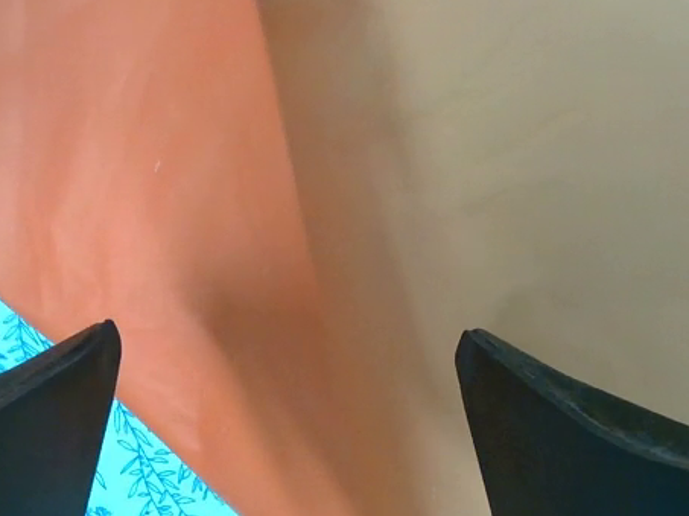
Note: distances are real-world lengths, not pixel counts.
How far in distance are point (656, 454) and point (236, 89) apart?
14.8 centimetres

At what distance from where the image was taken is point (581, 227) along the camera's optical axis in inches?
6.25

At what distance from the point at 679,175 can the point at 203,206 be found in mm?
131

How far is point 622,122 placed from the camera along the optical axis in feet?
0.51

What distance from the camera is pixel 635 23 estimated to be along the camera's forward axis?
152mm

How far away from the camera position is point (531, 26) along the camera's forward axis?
0.520 feet

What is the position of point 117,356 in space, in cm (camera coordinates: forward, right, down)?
(14.6, -5.7, 2.5)

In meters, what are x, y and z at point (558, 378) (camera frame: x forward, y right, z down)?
(0.112, 0.039, 0.022)

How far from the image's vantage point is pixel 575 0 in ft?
0.51

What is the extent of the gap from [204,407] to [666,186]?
0.15 m

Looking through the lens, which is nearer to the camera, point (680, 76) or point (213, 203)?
point (680, 76)

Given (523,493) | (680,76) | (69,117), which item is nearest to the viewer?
(523,493)

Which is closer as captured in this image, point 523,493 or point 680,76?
point 523,493

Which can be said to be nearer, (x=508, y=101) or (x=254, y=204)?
(x=508, y=101)

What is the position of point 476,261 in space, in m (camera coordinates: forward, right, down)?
(0.166, 0.036, 0.001)

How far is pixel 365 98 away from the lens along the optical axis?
0.17 metres

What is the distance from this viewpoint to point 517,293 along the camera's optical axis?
16.4 centimetres

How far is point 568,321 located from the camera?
0.16 m

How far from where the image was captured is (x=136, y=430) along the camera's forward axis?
20.1 cm

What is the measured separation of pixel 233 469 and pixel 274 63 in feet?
0.42

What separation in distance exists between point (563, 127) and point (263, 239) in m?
0.09

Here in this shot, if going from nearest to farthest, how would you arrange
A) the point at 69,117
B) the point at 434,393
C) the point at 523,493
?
the point at 523,493
the point at 434,393
the point at 69,117

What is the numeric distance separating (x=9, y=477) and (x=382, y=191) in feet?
0.38
